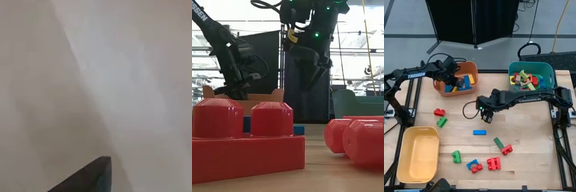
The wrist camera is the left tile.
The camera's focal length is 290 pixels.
Input: Report the depth value at the spot at pixel [169, 161].
Output: approx. 195 mm
Input: The spot at pixel [101, 153] is how far from the camera?
Output: approx. 194 mm
Input: Can you tell how far the spot at pixel [166, 170] is from the camera?
Output: approx. 195 mm
Input: What's the distance from my viewpoint to the spot at pixel [104, 78]?
Output: approx. 199 mm
Input: What's the camera depth reading for the spot at pixel [52, 3]?
Output: approx. 202 mm
Input: How far from the spot at pixel [99, 146] is the spot at pixel [101, 153]?
Output: approx. 4 mm
Input: Range to the spot at pixel [28, 145]?
Output: approx. 193 mm
Input: What's the z-distance of the spot at pixel [99, 146] from the camera?
Output: approx. 195 mm
